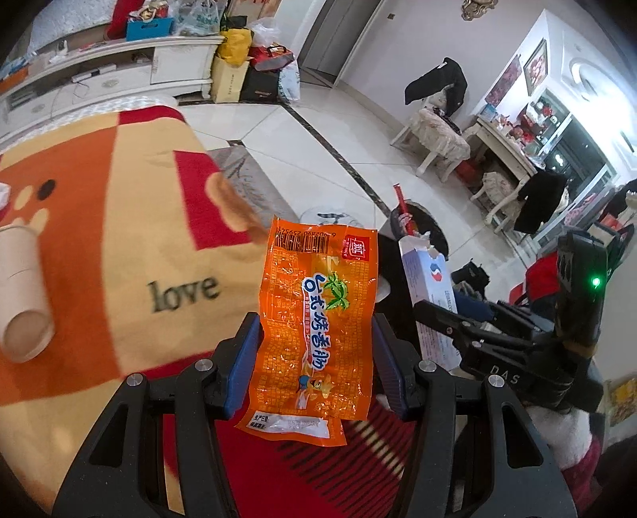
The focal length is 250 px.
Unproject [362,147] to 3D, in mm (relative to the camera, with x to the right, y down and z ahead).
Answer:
(351, -842, 1677)

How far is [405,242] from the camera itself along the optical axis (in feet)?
0.688

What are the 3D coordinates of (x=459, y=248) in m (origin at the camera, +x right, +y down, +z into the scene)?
(0.967, -0.081, 1.446)

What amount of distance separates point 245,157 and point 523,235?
10.348ft

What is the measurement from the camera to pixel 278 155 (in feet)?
3.882

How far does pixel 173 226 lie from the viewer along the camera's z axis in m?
0.187

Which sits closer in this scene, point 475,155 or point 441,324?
point 441,324

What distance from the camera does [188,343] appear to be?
0.144 m

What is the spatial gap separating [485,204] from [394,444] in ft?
9.182

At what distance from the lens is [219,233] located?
204 millimetres

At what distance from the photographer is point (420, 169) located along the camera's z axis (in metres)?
1.743

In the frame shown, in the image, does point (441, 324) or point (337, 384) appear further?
point (441, 324)

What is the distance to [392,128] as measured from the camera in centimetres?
235.0

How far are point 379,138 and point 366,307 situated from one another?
87.93 inches

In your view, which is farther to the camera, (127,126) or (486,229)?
(486,229)

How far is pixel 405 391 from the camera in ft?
0.223

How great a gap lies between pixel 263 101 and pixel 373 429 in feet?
6.390

